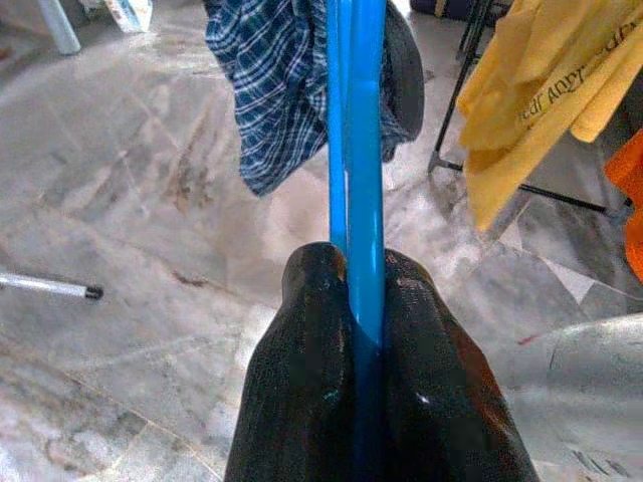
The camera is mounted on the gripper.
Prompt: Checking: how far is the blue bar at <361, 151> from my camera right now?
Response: 79mm

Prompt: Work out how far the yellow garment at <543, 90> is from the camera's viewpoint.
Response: 592mm

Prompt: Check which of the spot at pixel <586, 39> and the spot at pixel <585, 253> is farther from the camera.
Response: the spot at pixel <585, 253>

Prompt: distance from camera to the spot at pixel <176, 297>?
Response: 893mm

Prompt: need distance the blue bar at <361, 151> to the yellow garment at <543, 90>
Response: 631mm

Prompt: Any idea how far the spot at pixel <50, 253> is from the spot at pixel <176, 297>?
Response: 322mm

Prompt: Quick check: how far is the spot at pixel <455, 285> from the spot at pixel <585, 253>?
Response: 403mm

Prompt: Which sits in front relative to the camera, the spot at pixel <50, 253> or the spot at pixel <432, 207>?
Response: the spot at pixel <50, 253>

